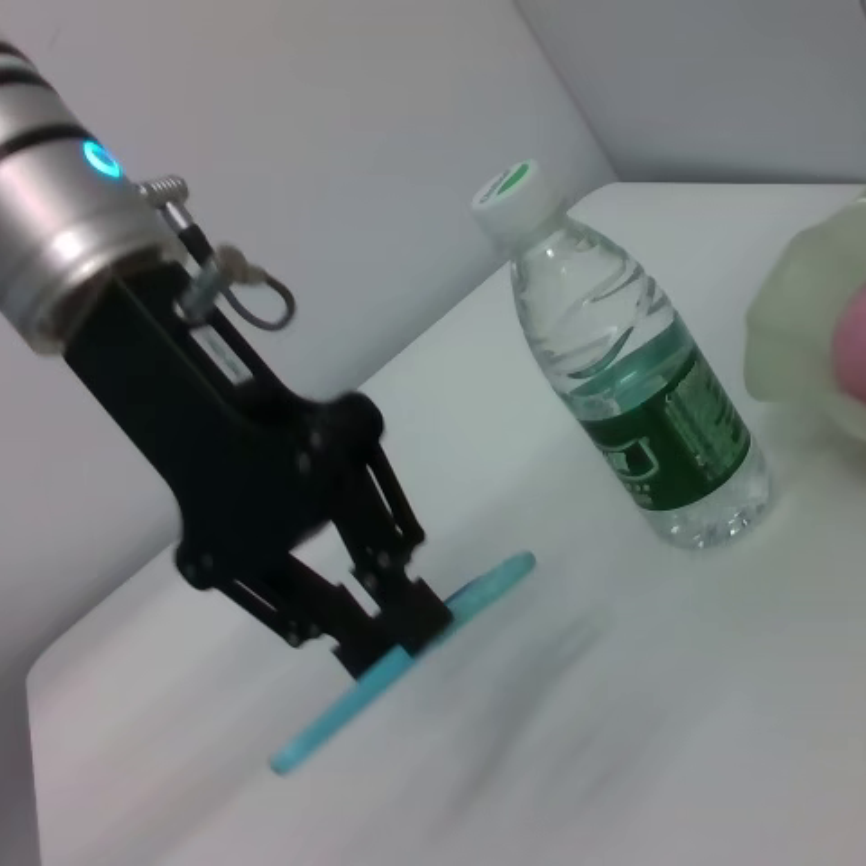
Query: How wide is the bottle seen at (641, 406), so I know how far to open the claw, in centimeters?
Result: 5.8
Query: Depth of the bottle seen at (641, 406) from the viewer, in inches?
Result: 17.0
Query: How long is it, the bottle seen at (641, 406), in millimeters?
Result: 179
